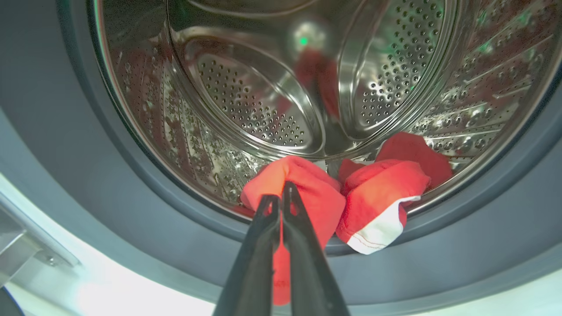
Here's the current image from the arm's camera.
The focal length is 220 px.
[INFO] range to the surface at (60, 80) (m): 0.13
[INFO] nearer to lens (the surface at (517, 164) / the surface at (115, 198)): surface at (517, 164)
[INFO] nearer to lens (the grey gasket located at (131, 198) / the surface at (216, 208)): grey gasket located at (131, 198)
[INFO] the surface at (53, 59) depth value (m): 0.13
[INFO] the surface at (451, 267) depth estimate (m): 0.15
